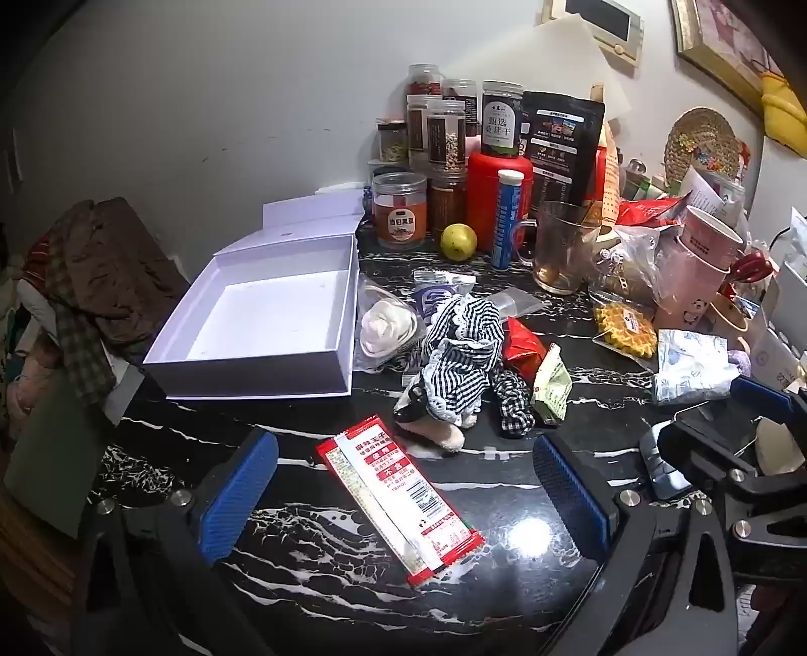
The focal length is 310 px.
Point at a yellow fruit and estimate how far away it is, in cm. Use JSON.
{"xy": [459, 241], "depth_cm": 41.5}
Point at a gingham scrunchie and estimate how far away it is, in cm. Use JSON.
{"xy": [511, 400], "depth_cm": 24.0}
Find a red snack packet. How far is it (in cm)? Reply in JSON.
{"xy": [399, 498], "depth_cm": 20.2}
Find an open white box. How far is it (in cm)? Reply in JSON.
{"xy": [261, 323], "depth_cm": 35.9}
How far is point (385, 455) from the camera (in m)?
0.23
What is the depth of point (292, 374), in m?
0.26
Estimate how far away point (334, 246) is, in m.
0.41
